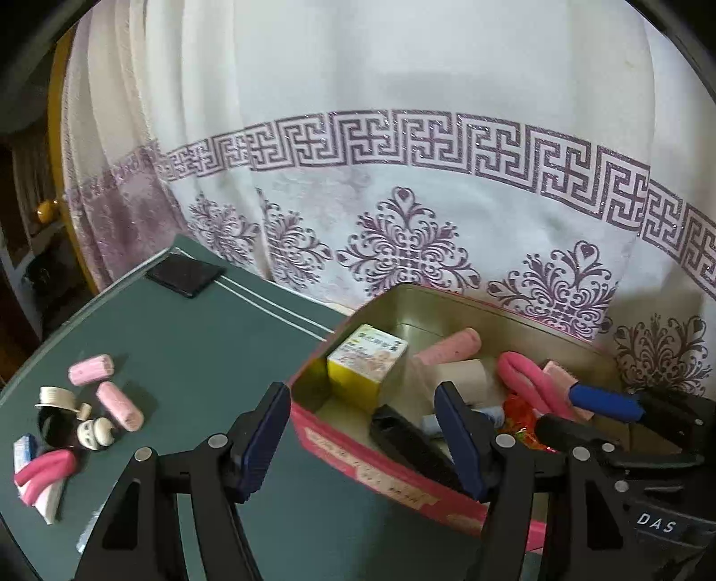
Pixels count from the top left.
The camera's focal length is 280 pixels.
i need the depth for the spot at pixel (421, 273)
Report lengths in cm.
26.2 centimeters.
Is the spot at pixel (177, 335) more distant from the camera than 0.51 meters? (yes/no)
No.
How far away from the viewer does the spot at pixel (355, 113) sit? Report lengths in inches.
7.0 inches.
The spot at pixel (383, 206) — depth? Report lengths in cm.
22.9 centimeters.
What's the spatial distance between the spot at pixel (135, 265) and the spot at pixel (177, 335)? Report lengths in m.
0.359 meters.
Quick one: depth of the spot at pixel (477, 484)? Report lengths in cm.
6.2 centimeters.
